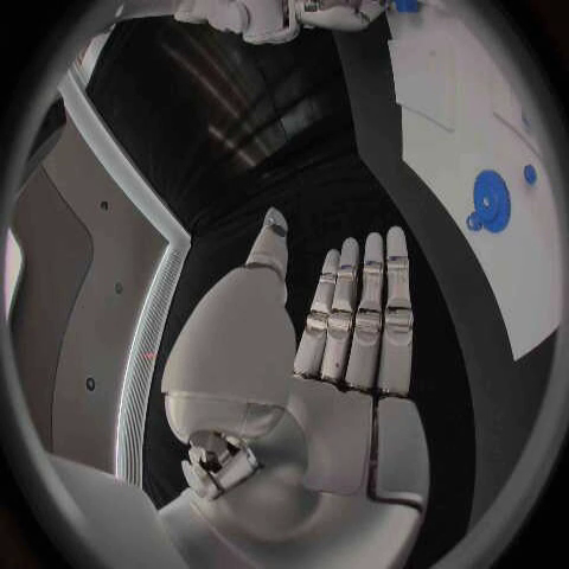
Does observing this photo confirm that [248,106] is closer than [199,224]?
Yes

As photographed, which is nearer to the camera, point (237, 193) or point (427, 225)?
point (427, 225)

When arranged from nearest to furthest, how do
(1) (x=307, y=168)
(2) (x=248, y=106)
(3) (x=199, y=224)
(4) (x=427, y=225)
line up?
1. (4) (x=427, y=225)
2. (2) (x=248, y=106)
3. (1) (x=307, y=168)
4. (3) (x=199, y=224)

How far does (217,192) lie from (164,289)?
34.50 inches

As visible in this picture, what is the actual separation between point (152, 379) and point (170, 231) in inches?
46.35

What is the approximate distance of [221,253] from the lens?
1158mm

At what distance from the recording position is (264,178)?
107.3 cm

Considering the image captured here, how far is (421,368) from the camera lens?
36.7 centimetres

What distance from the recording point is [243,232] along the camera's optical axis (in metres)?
1.107

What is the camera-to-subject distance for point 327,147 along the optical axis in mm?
871

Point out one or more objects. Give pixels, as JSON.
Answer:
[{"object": "board", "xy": [473, 96]}]

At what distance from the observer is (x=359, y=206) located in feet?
2.517

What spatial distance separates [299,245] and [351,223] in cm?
29.1

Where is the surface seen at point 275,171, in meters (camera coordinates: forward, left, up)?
(1.032, 0.080, 0.643)

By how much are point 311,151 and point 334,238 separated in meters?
0.533

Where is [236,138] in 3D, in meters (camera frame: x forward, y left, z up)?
(0.839, 0.322, 0.752)

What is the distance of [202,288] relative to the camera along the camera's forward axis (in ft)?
3.726

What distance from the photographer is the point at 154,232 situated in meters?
1.159
